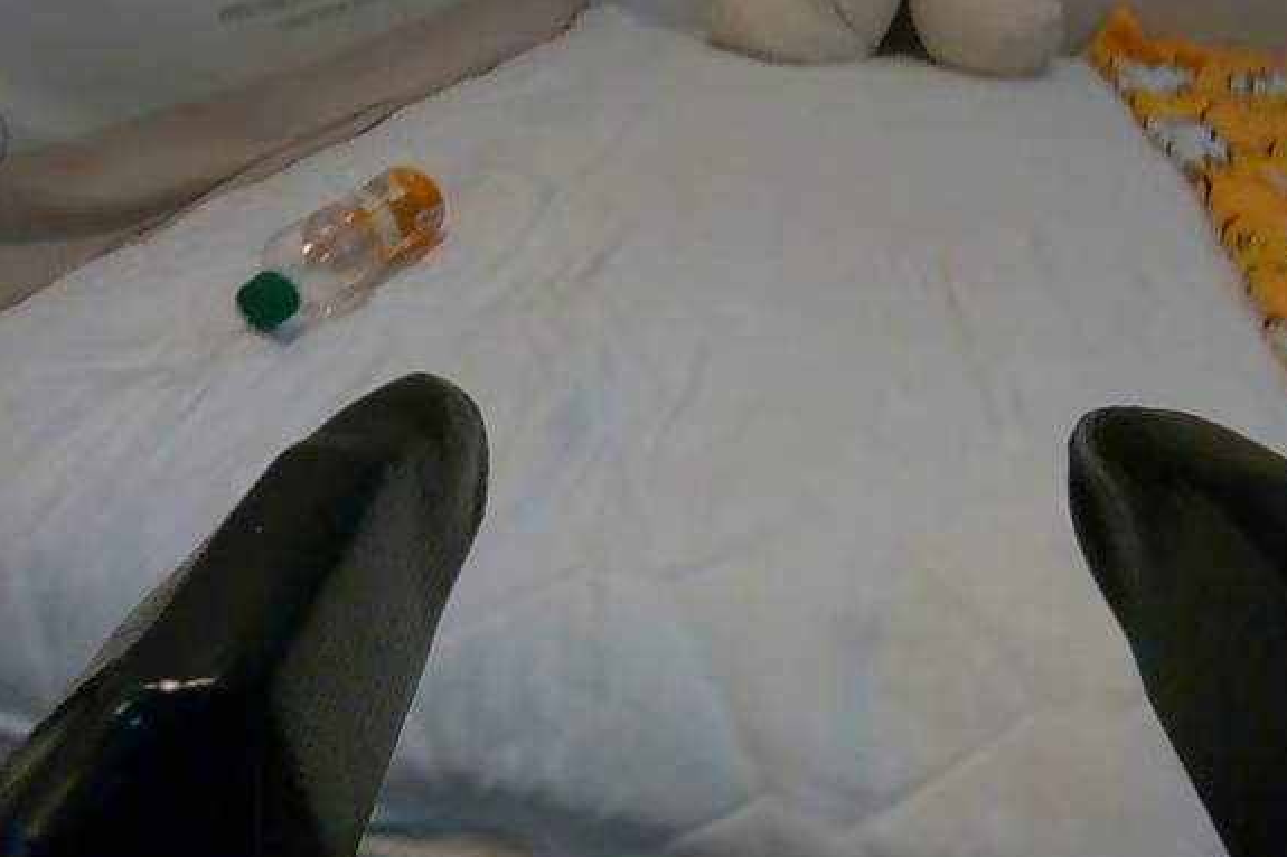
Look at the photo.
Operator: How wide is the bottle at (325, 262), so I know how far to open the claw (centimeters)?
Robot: 6.3 cm
